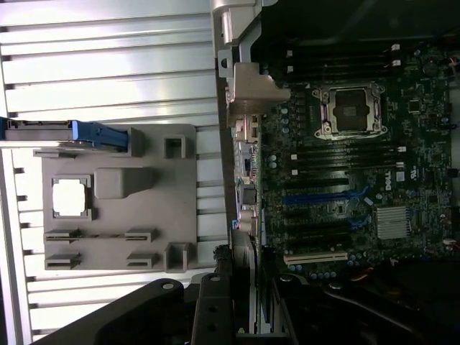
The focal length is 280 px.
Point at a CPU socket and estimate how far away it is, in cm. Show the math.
Location: (350, 106)
Endpoints: (320, 113), (380, 109)
Span in the image = √((380 - 320)² + (113 - 109)²) = 60 px
Physical span ≈ 8.3 cm
Depth = focal length · physical span / span in the image = 280 · 8.3 / 60 = 38.7 cm
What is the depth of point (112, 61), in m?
0.40
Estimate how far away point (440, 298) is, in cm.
29.7
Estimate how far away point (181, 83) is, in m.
0.40
